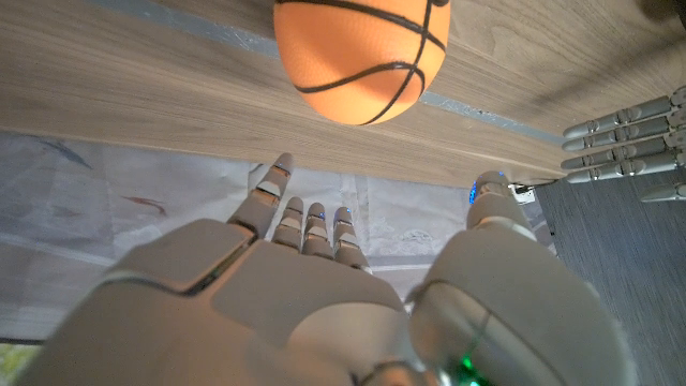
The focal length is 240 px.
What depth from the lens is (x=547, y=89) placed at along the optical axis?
0.347m

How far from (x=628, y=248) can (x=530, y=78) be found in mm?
1625

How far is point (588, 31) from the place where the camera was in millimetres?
261

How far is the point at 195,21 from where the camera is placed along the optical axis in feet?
0.701

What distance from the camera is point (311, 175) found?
53.1 centimetres

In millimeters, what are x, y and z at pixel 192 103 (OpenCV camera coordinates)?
(-199, -116, 306)

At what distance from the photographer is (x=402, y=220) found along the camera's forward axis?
0.608 m

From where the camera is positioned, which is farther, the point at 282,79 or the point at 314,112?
the point at 314,112

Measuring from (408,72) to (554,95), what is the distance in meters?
0.362

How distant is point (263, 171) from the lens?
0.487 meters

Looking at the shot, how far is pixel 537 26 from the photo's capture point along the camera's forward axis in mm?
250

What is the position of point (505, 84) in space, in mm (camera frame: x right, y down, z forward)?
(217, -149, 328)

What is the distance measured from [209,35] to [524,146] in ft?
1.929

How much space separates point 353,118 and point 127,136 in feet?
1.268

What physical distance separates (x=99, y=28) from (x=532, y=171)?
34.36 inches

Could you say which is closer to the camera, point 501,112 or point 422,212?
point 501,112

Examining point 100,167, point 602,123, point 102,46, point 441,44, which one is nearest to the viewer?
point 441,44

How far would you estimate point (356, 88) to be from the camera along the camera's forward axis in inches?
5.68

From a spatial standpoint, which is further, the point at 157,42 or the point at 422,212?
the point at 422,212

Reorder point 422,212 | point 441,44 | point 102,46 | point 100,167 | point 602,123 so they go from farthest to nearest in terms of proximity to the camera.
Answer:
1. point 422,212
2. point 100,167
3. point 602,123
4. point 102,46
5. point 441,44

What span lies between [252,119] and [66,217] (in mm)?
291

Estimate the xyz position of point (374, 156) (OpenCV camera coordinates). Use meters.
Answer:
(0.056, -0.087, 0.494)

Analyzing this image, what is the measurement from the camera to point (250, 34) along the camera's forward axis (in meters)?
0.230
